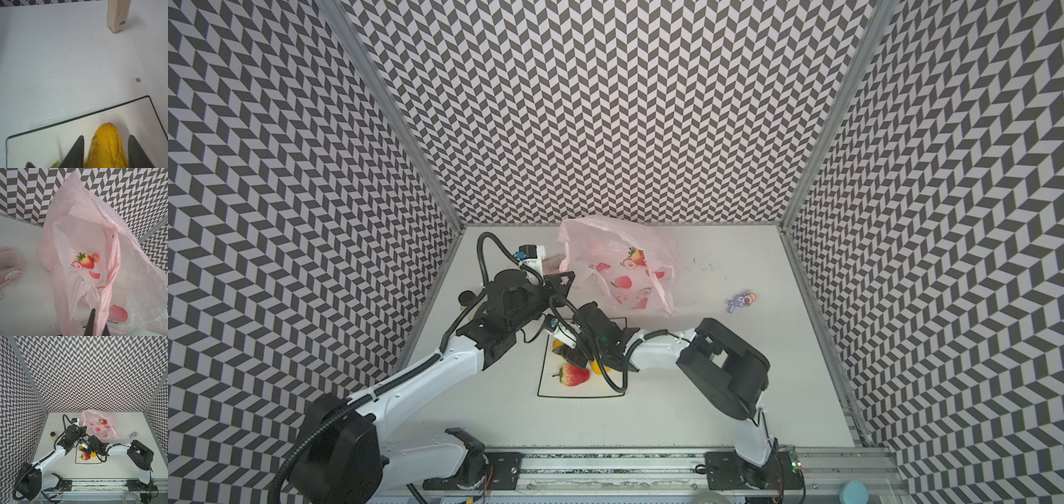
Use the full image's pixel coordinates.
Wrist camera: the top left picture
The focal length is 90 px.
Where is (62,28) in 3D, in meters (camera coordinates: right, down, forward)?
(-0.059, -0.152, 0.291)

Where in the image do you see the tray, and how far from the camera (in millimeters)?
(47, 138), 158 millimeters

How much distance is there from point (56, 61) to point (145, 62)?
0.21 meters

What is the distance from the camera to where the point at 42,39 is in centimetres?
27.2

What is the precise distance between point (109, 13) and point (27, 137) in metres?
0.30

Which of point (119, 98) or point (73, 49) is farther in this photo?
point (73, 49)

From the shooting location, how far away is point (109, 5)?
0.23 metres

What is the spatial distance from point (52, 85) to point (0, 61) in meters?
0.14

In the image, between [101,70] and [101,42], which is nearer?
[101,70]

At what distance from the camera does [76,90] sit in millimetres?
191

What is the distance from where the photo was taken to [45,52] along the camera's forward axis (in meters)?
0.25

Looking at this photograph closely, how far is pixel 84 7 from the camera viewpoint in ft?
1.12

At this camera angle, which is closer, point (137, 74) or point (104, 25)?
point (137, 74)

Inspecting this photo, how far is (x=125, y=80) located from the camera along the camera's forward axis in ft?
0.62

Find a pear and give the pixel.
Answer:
(105, 148)

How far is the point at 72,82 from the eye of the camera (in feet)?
0.66

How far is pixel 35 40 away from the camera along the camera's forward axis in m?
0.27

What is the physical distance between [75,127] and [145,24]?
33.5 centimetres

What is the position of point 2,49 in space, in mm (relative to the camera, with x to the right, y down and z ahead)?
(-195, -79, 268)
